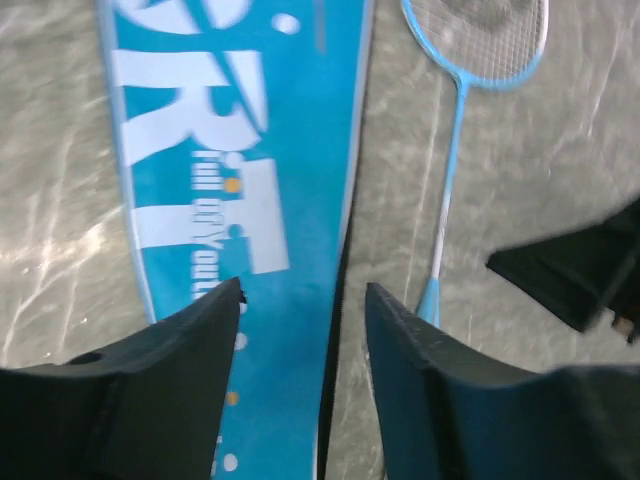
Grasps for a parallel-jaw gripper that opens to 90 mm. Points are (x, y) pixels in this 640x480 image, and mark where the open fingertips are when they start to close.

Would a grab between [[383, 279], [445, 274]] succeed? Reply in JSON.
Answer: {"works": false, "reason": "slips"}

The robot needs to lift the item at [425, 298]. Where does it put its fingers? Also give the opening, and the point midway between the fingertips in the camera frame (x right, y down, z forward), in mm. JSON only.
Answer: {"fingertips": [[410, 293], [446, 301]], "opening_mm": 39, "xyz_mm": [101, 51, 359]}

